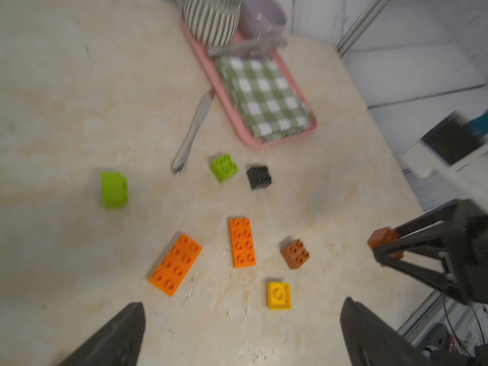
Taking horizontal pixel position as a number rising toward the right, does the brown lego brick @ (295, 253) score lower than the orange brick @ (176, 263)?
Answer: no
To correct an aim that landed on the orange brick @ (176, 263) when the brown lego brick @ (295, 253) was the target, which way in the image should it move, left or right?
Answer: right
